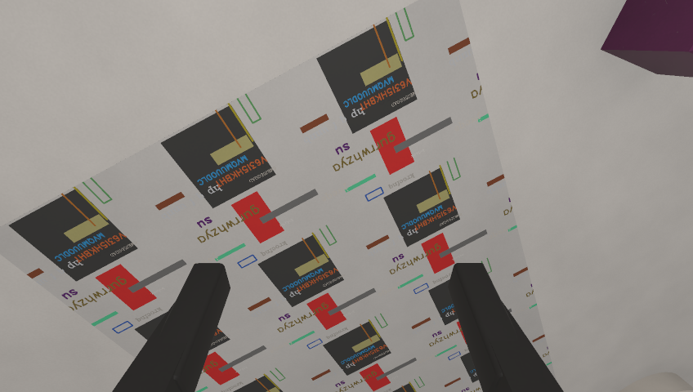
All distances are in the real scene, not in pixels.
Q1. How far is pixel (632, 269) away from pixel (272, 211)?
A1. roughly 24 cm

Q2. How far away does pixel (632, 269) sit from the point where this was shot?
A2. roughly 22 cm

Q3. Can you tell how far pixel (255, 315) is from the camera?
A3. roughly 17 cm

Q4. From the camera's viewpoint, is pixel (687, 293) closer in than pixel (272, 211)? (Y/N)
A4. N

Q5. From where this photo was taken, how far away is pixel (505, 177)?
A5. roughly 17 cm

